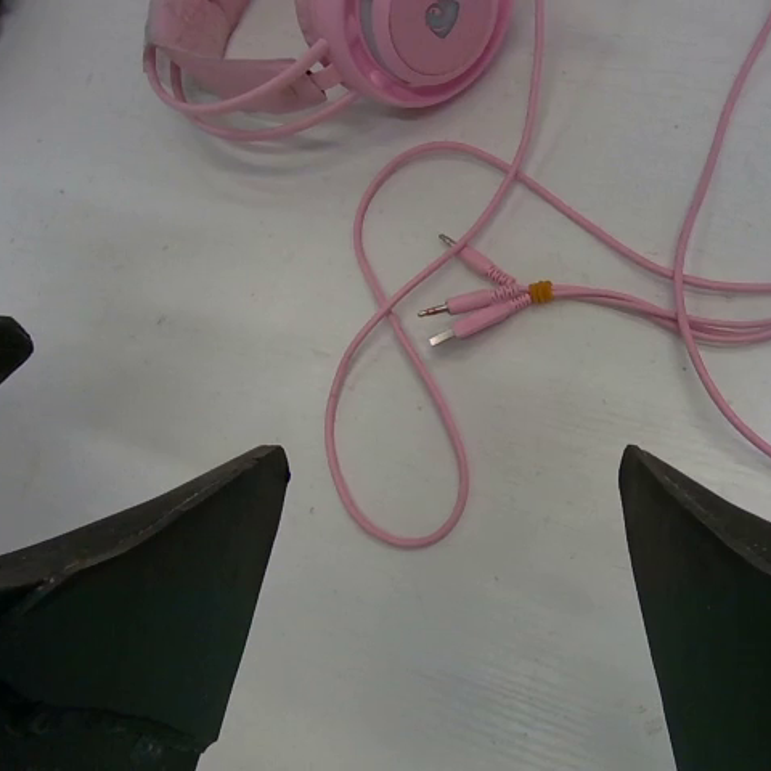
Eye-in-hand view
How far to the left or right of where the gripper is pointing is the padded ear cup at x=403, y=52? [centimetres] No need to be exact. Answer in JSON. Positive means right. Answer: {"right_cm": -3}
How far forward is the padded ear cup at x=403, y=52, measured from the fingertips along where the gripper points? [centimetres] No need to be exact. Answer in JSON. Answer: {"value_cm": 22}
